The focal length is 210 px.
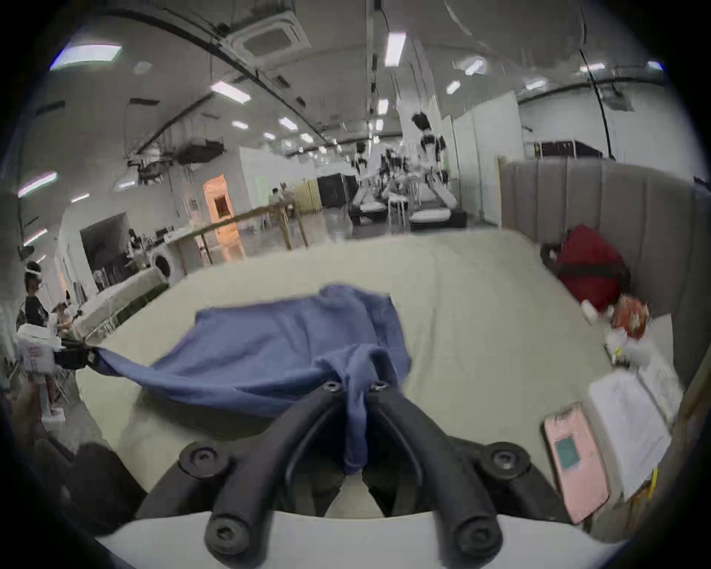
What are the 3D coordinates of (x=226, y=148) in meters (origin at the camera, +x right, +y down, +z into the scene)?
(-4.773, -5.056, 5.754)

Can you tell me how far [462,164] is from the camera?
2.97 m

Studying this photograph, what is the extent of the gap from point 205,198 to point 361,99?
6968 mm

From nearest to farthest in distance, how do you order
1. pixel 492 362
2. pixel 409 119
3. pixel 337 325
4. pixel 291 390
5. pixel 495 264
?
pixel 291 390 < pixel 492 362 < pixel 337 325 < pixel 495 264 < pixel 409 119

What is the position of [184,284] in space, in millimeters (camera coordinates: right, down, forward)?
(-1052, -3, 1020)

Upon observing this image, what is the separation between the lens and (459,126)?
8.543 ft

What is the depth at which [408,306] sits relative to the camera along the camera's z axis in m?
0.46

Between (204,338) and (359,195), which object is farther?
(359,195)

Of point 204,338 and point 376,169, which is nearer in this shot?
point 204,338

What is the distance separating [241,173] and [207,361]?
7.44m

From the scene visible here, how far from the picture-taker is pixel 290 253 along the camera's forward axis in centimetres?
109.1

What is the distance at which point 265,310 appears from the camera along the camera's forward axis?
0.50m

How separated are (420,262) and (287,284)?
458mm

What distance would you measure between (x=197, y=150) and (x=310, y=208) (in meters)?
4.66

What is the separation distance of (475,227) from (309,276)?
9.144ft

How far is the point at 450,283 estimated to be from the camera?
518 mm

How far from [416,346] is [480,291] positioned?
0.24m

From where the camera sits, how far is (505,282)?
1.534ft

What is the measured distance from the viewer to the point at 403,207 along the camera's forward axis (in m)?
3.04

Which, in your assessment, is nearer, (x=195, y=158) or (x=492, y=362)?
(x=492, y=362)

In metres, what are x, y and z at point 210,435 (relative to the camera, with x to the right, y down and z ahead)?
(-0.228, 0.235, 0.220)

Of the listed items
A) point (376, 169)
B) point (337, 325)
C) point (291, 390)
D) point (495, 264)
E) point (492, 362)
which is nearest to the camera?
point (291, 390)

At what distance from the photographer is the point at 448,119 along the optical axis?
9.578ft
